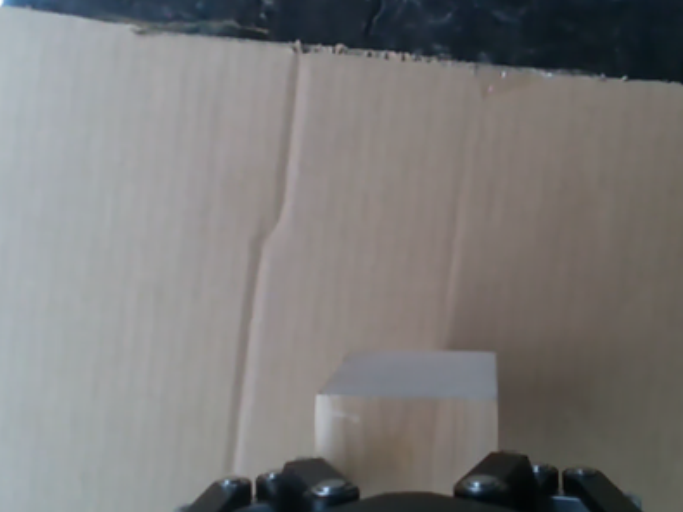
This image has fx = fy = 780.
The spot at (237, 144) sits 35 cm from the camera.
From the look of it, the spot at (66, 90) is 36 cm from the camera.
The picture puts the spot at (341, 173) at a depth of 35 cm.
